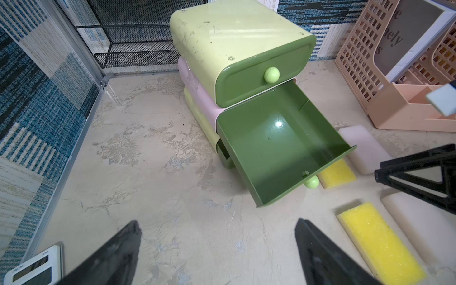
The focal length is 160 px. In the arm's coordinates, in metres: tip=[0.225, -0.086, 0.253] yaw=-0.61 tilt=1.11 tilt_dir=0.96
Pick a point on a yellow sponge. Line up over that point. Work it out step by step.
Yellow sponge: pixel (393, 264)
Going straight down, the gripper lands at: (219, 253)
Offset right in the picture ~ 0.292 m
Offset up in the picture ~ -0.015 m
Picture right, in the arm's axes = (cos(yaw), sin(yaw)) = (cos(-0.61), sin(-0.61)) = (0.820, -0.573)
Picture up, in the arm's axes = (-sin(yaw), cos(yaw)) = (0.573, 0.820)
Move = offset right * picture right + offset up * picture up = 0.292 * (0.820, -0.573) + (-0.015) * (0.573, 0.820) = (0.231, -0.180) m
Target = tip + move = (0.225, -0.086) + (0.231, -0.180) = (0.456, -0.266) m
Distance to move = sqrt(0.231**2 + (-0.180)**2) = 0.293 m
Lined up to begin with (within 0.02 m)? 0.293 >= 0.02, so no
